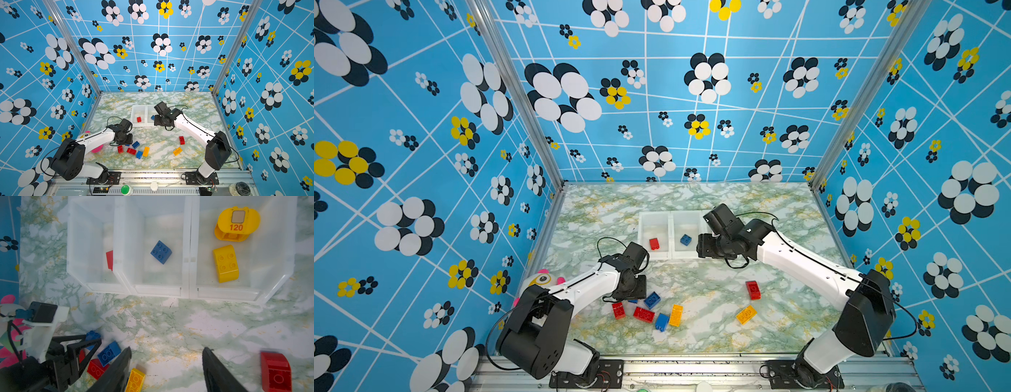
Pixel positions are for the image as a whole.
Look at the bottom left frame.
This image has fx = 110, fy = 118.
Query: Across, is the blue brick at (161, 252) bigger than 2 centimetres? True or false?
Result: True.
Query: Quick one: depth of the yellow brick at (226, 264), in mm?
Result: 198 millimetres.
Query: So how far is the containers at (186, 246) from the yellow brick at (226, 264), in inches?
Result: 3.4 inches.
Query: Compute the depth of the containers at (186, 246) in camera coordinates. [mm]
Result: 159 millimetres.
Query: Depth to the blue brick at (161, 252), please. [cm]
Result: 22.9 centimetres.
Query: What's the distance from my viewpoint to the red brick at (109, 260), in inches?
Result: 10.5 inches.
